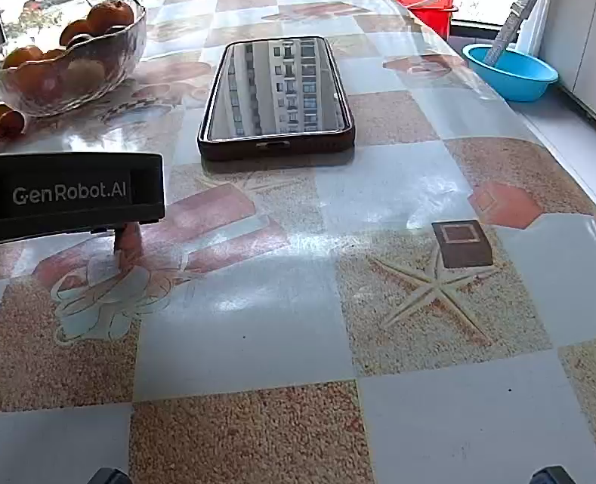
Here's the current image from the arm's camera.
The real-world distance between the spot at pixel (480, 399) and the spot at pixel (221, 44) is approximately 34.6 centimeters.
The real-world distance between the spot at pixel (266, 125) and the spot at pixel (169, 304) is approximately 11.1 centimeters.
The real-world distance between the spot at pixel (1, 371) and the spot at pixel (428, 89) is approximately 26.7 centimeters.
